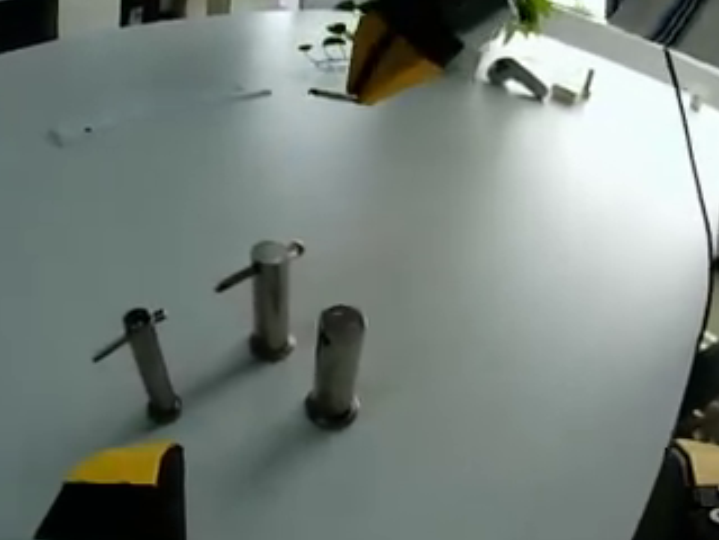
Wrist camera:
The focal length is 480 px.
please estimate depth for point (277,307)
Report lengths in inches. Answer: 9.3
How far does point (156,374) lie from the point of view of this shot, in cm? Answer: 19.6
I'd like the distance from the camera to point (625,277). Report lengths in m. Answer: 0.364
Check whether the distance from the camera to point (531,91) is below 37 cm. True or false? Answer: false
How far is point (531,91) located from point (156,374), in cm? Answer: 81.9
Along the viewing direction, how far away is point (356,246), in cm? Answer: 35.1
